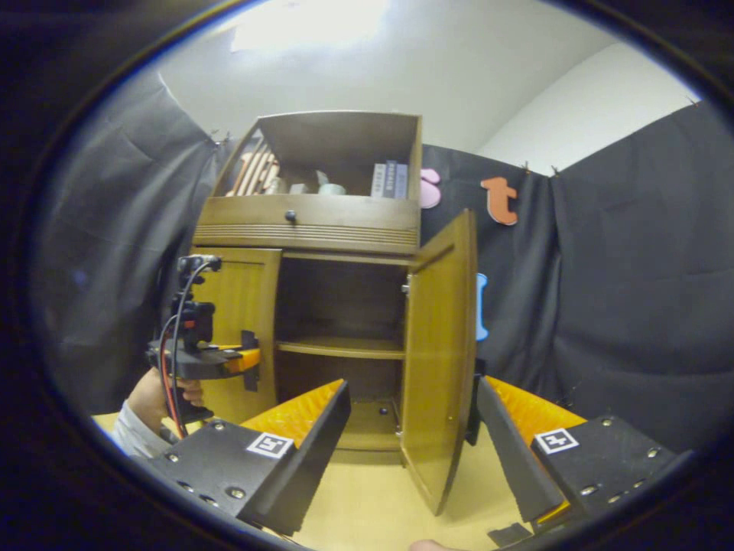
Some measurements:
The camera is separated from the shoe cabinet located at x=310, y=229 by 504 millimetres.
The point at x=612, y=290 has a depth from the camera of 583 millimetres.
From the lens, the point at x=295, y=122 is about 672 millimetres away.
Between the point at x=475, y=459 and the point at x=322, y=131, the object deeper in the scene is the point at x=322, y=131.
